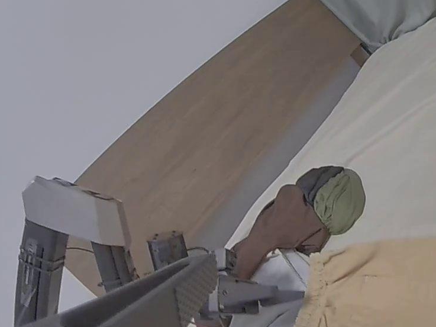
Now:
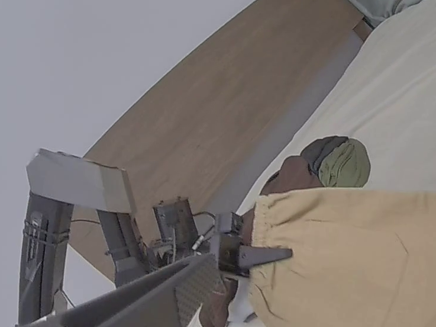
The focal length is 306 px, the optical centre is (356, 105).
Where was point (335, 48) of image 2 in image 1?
[332, 73]
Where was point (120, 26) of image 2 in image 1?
[119, 48]
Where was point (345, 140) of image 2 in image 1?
[341, 171]
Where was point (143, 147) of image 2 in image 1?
[139, 170]
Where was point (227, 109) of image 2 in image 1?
[223, 134]
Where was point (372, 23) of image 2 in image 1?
[369, 49]
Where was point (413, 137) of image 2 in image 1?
[408, 171]
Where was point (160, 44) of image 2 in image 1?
[158, 67]
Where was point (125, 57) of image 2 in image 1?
[122, 79]
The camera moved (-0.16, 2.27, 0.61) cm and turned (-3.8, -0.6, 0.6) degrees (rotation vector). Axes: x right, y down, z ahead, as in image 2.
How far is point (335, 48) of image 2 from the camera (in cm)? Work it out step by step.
Same point in image 1: (332, 73)
Lens distortion: small
With the camera's turn undone = (332, 73) rotated by (3.8, 0.6, -0.6) degrees = (335, 53)
Disparity in y = 53 − 48 = 5 px, too small to triangulate
Depth by eye ≈ 137.6 cm
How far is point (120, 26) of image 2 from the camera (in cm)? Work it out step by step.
Same point in image 1: (119, 48)
Lens distortion: too large to triangulate
Depth by eye ≈ 92.4 cm
